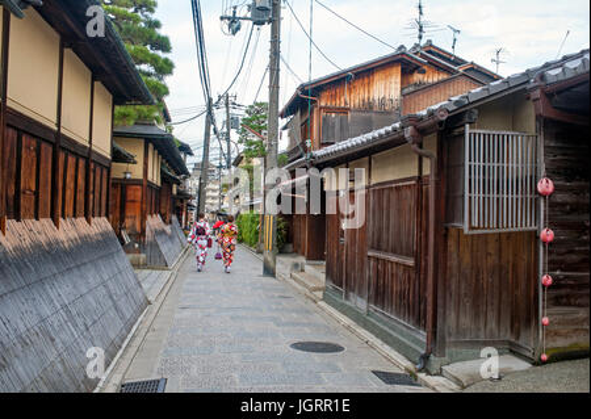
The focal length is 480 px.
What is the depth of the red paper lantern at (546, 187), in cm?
560.5
